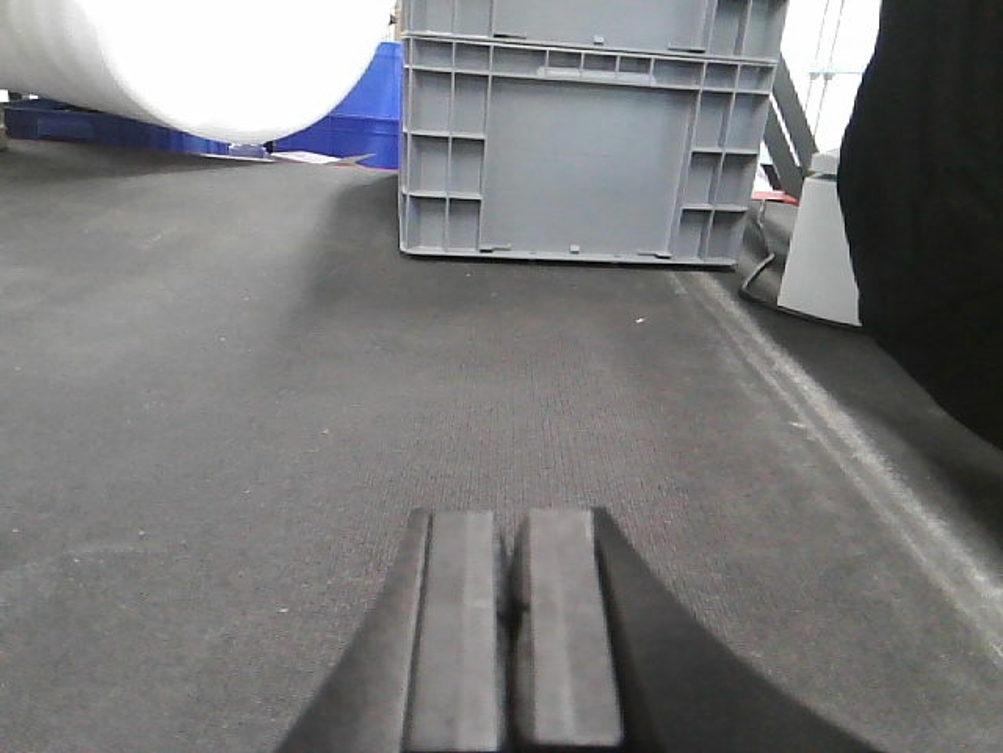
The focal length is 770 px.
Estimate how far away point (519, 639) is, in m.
0.087
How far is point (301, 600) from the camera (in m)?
0.336
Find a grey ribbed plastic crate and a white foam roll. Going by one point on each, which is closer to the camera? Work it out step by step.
Grey ribbed plastic crate: pixel (588, 132), depth ~ 84.2 cm
White foam roll: pixel (190, 65), depth ~ 116.5 cm
Comparison: 84.2 < 116.5
Closer: grey ribbed plastic crate
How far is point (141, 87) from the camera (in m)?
1.126
